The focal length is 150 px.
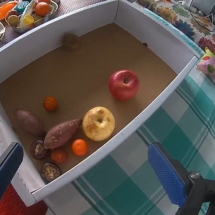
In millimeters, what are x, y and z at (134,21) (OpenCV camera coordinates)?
(93, -265, 402)

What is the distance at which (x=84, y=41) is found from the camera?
406 millimetres

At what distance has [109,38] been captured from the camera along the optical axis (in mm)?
426

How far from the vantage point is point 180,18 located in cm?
71.2

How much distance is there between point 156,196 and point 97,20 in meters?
0.508

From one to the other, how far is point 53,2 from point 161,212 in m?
0.855

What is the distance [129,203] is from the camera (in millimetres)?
266

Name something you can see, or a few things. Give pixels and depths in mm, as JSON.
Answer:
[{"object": "box", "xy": [154, 103], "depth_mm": 246}, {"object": "yellow apple", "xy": [98, 123], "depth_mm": 271}]

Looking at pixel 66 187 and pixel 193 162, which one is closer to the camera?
pixel 66 187

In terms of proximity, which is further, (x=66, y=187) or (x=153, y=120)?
(x=153, y=120)

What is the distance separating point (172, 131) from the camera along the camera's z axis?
13.45 inches

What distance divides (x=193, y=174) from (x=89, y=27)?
17.78 inches

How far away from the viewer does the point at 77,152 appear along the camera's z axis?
10.75 inches

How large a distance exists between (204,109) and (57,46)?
1.568ft

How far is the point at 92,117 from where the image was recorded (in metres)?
0.272

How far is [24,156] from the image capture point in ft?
0.815

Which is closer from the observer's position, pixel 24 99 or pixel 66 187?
pixel 66 187

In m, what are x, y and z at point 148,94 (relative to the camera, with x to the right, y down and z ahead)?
(0.104, -0.032, 0.365)
